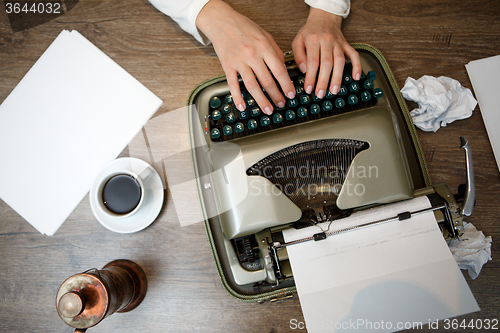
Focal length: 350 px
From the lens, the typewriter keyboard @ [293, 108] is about 0.53 m away.
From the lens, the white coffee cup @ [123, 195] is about 0.52 m away.
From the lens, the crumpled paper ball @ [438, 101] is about 0.55 m away.
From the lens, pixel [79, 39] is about 0.62 m away.
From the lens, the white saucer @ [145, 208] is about 0.56 m away.
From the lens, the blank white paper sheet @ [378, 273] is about 0.45 m away.
